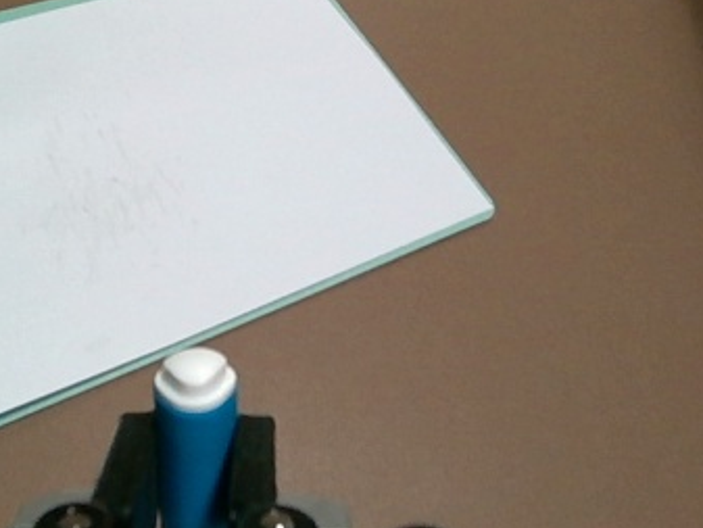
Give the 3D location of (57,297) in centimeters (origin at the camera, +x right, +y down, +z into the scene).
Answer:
(-12.6, 1.5, 33.7)

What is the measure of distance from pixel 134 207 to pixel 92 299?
0.05 m

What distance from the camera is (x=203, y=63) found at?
0.42 metres

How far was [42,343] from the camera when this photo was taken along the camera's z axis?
1.068 feet

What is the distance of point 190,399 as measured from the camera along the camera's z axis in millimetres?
143

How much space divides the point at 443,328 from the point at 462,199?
74mm

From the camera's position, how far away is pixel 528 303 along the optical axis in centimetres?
39.5

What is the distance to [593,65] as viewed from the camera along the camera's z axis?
494 mm

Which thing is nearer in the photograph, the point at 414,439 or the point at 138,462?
the point at 138,462

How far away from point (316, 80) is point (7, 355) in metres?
0.22

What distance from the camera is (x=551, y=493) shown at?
350mm

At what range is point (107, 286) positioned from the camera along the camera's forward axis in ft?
1.13

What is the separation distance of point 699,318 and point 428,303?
0.14 m

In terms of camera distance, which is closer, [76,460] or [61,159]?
[76,460]

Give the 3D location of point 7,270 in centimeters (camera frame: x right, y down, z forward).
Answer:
(-14.9, 0.3, 33.8)

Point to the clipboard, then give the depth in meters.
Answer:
[115, 188], 0.371 meters

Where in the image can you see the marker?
(197,504)

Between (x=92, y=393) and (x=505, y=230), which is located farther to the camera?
(x=505, y=230)

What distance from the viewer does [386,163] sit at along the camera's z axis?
41.7cm
